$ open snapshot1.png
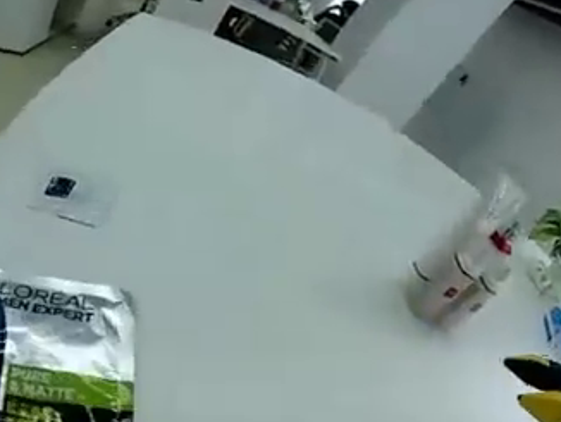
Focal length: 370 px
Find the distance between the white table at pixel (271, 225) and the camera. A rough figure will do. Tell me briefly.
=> Roughly 14 inches from the viewpoint.
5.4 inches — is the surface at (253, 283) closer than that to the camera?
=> Nope.
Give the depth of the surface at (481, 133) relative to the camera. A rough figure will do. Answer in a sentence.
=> I'd say 114 inches.
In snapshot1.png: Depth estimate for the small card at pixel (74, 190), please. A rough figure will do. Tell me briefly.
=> Depth: 10 inches.
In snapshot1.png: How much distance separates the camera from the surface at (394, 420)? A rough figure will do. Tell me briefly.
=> Close to 10 inches.
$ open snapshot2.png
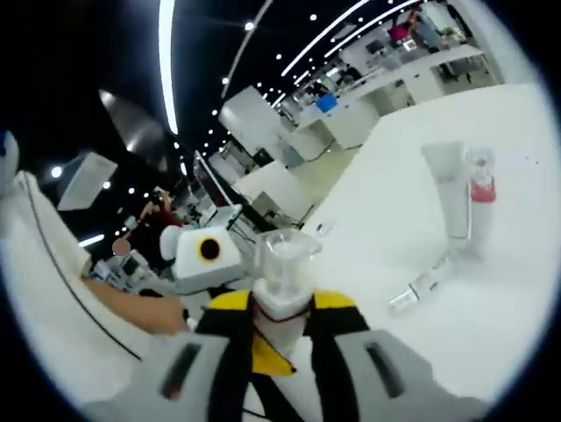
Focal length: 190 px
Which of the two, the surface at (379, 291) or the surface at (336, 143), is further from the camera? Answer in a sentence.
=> The more distant is the surface at (336, 143).
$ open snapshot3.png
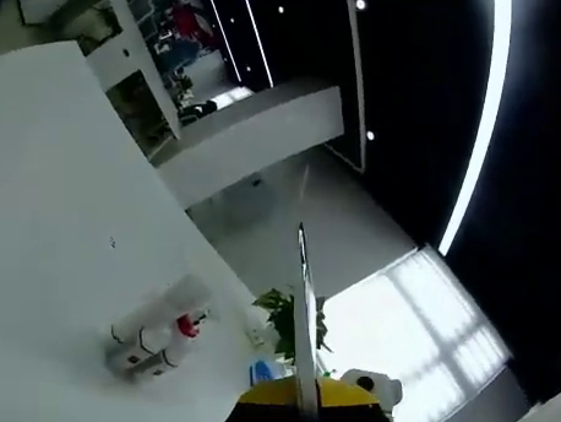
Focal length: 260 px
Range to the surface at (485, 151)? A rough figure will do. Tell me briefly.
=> Roughly 51 inches from the viewpoint.
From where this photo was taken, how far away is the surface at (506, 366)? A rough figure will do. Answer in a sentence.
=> The depth is 61 inches.
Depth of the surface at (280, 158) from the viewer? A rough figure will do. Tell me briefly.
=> About 120 inches from the camera.
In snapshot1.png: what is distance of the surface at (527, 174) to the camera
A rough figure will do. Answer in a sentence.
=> I'd estimate 95 inches.
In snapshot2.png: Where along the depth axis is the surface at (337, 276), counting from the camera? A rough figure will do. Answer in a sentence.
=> I'd say 14 inches.
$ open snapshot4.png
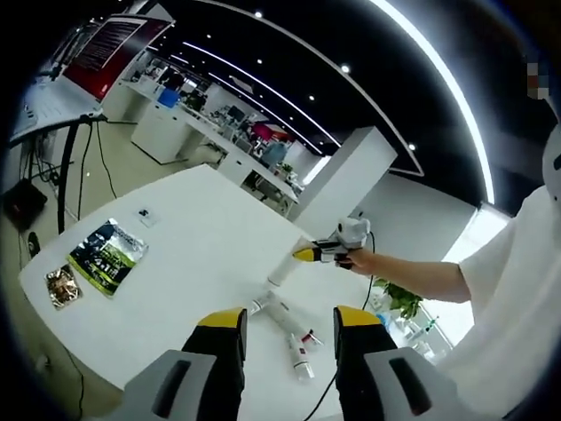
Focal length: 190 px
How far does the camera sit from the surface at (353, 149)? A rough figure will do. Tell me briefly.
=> Looks like 107 inches.
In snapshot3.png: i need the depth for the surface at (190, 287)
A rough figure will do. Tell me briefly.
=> Estimated at 11 inches.
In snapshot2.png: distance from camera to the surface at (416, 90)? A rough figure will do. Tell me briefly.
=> Roughly 50 inches from the viewpoint.
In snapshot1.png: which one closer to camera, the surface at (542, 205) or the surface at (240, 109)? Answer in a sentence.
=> The surface at (240, 109) sits closer.
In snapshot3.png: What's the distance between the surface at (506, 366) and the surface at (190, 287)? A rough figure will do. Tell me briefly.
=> Looks like 123 inches.
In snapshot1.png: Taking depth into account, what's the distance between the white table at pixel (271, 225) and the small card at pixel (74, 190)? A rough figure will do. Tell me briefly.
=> Around 7 inches.
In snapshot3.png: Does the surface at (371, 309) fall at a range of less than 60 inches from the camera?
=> Nope.
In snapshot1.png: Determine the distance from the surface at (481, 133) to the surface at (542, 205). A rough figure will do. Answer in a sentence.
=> That's roughly 37 inches.
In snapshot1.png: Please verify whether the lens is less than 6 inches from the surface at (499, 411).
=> Nope.
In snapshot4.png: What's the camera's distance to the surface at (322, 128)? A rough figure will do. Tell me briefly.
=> Somewhere near 180 inches.
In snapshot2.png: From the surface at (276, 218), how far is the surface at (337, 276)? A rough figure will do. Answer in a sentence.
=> I'd say 76 inches.
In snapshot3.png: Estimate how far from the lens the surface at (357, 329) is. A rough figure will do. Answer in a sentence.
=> Its depth is about 90 inches.
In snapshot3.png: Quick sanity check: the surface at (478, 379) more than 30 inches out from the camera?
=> Yep.
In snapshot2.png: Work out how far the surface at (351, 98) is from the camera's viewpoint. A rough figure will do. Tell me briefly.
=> About 87 inches.
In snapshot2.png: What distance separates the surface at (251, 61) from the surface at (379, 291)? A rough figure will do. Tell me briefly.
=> Just about 178 inches.
